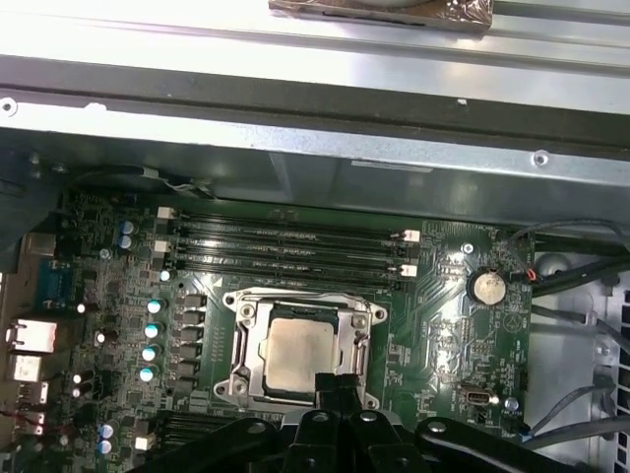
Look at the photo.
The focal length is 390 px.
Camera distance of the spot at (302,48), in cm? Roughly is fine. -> About 28 cm from the camera.
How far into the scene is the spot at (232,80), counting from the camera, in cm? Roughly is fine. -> Close to 10 cm.
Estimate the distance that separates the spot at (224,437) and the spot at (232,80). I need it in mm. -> Best guess: 93 mm.
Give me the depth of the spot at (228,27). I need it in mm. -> Close to 280 mm.
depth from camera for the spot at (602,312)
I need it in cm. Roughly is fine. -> 26 cm or so.
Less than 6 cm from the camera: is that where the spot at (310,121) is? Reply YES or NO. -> NO
